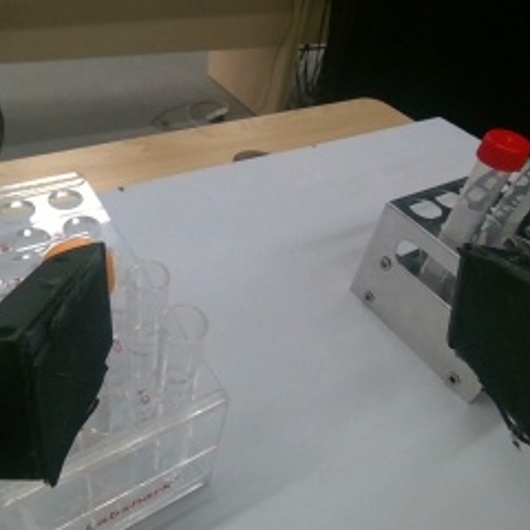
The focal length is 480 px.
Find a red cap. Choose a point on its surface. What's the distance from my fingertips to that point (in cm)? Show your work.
Where the fingertips would meet: pixel (272, 297), depth ≈ 11.4 cm
Red cap: pixel (502, 151), depth ≈ 21.8 cm
Ahead = object depth - fingertip depth = 21.8 - 11.4 = 10.4 cm
Right of the fingertips ≈ 11.4 cm
Down from the fingertips ≈ -6.0 cm
Straight-line distance = √(ahead² + right² + down²) = √(10.4² + 11.4² + (-6.0)²) = 16.6 cm
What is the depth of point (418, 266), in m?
0.283
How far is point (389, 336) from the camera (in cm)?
30.2
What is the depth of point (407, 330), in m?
0.294
